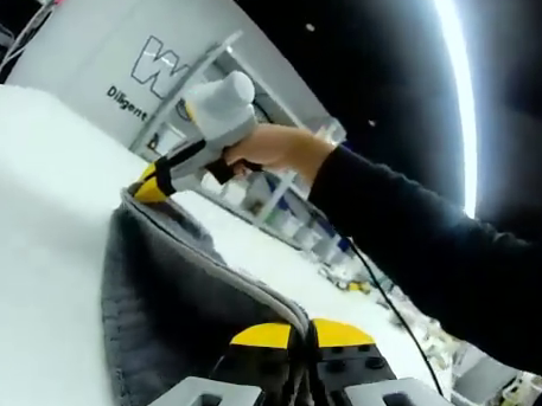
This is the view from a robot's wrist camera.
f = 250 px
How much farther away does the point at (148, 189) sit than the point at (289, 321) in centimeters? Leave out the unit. 19.7
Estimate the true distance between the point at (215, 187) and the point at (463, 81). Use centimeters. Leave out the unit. 263.9
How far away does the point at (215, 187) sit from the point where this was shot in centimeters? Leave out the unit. 270.7
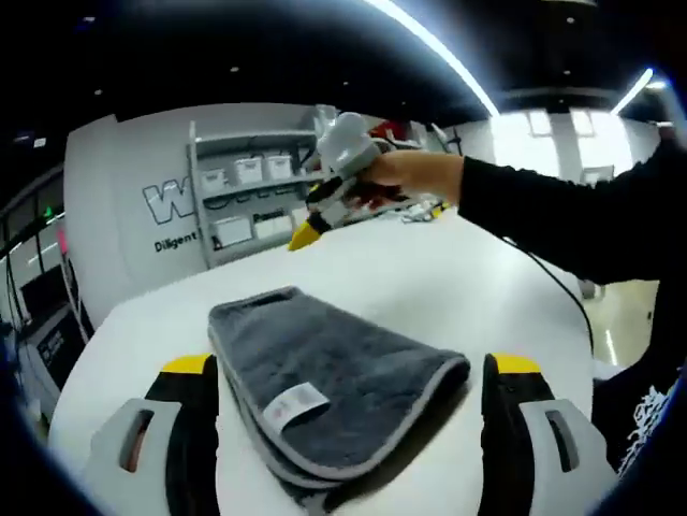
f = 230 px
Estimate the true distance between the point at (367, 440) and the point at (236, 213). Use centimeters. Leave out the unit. 287.2
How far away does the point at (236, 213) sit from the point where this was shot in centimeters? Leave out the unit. 254.5
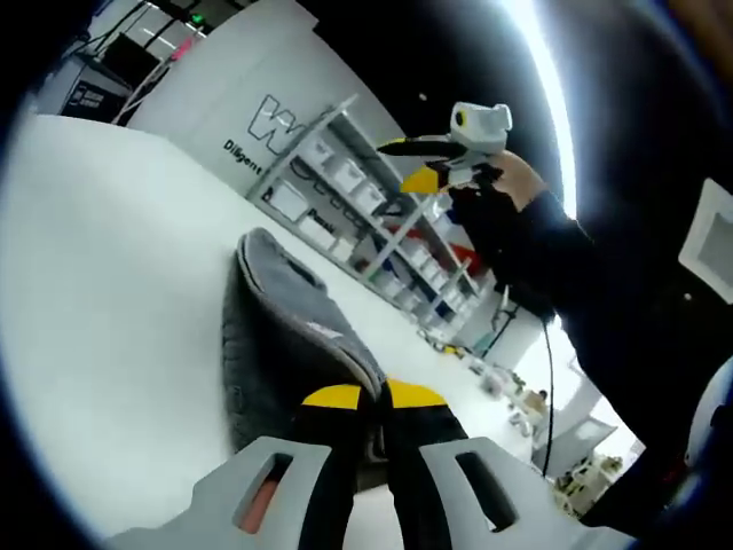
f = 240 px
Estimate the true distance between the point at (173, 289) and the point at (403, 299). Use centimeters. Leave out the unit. 363.4
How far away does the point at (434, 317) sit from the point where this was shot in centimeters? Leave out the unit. 438.2
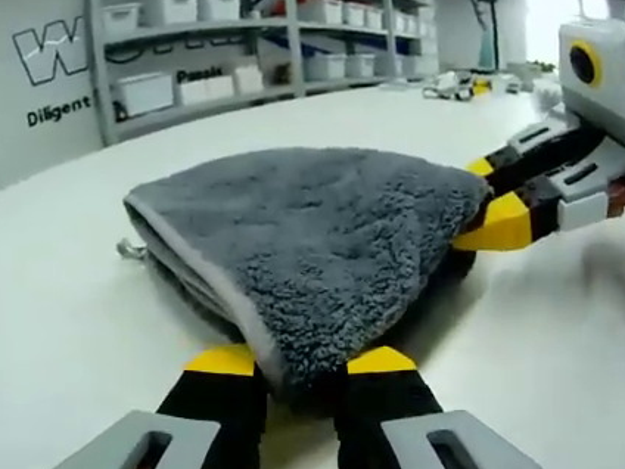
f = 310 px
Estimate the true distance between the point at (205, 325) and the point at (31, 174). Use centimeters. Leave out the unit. 261.0
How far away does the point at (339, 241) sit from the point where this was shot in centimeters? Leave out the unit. 13.4
